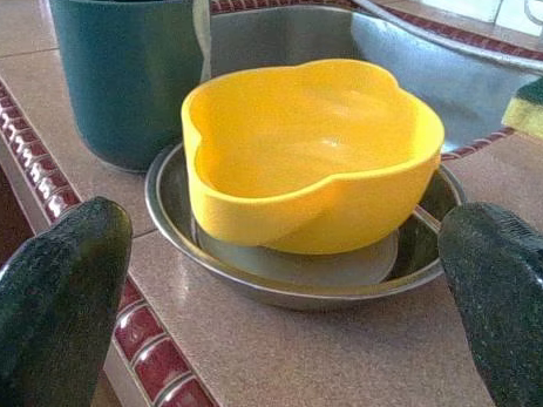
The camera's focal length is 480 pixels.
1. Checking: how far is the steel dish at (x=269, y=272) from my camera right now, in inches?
I'd say 7.2 in.
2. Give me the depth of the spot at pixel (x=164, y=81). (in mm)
About 233 mm from the camera.
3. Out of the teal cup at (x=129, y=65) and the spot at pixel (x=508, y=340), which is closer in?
The spot at pixel (x=508, y=340) sits closer.
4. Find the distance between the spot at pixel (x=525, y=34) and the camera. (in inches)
Looks like 21.5 in.
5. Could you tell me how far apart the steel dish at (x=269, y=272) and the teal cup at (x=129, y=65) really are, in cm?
Estimated: 12.3 cm.
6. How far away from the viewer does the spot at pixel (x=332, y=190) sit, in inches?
Somewhere near 6.2 in.
